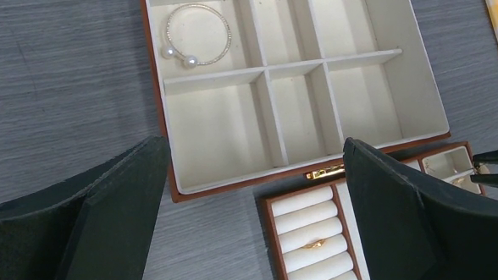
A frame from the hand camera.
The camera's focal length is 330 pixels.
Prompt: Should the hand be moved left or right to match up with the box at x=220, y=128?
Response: left

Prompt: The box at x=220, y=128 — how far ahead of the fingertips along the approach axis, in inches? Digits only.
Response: 3.3

